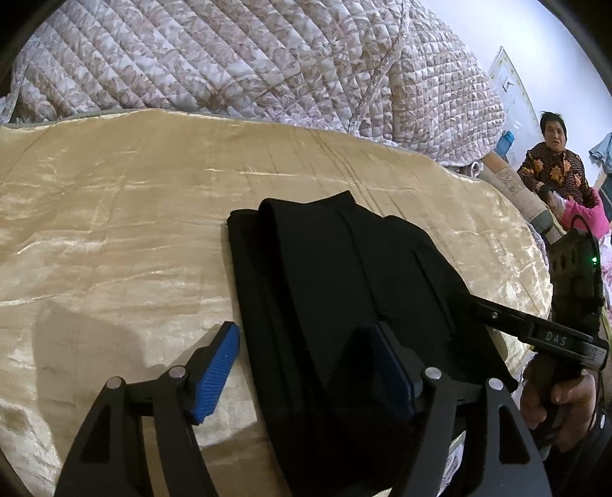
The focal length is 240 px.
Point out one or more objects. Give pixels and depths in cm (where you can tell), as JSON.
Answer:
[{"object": "quilted floral blanket", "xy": [268, 65], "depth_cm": 28.9}, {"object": "black pants", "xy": [337, 275], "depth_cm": 13.4}, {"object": "person", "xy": [555, 164]}, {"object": "golden bedspread", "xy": [115, 214], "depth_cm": 13.5}]

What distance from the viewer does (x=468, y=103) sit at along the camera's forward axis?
18.89 inches

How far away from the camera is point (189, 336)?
109 millimetres

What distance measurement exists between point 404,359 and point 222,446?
90 millimetres

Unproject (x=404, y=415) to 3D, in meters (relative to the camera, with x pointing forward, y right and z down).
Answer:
(0.061, 0.034, 0.051)

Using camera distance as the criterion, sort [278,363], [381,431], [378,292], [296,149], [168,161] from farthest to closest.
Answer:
[296,149]
[168,161]
[378,292]
[278,363]
[381,431]

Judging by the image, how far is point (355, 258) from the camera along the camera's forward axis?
0.484 ft

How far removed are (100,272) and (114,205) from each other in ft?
0.213

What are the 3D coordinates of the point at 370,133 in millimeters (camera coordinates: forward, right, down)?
(489, 164, -309)

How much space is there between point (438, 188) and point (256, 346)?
431mm

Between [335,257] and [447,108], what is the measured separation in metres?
0.702

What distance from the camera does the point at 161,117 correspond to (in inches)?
9.71

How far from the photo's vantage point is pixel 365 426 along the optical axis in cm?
8.6

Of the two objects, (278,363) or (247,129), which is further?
(247,129)

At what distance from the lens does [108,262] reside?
0.113m

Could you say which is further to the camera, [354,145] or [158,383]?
[354,145]

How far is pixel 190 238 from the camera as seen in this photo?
148 mm

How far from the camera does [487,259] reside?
287 millimetres
